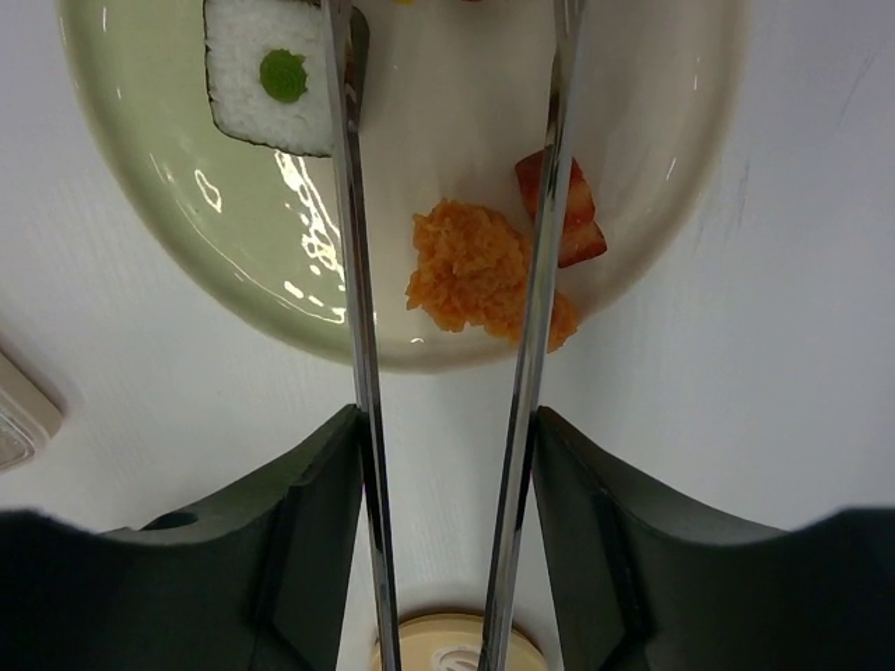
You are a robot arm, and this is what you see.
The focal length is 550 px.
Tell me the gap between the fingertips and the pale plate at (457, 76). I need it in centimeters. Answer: 10.7 centimeters
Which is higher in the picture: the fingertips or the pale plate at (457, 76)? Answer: the pale plate at (457, 76)
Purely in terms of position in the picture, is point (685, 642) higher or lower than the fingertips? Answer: lower
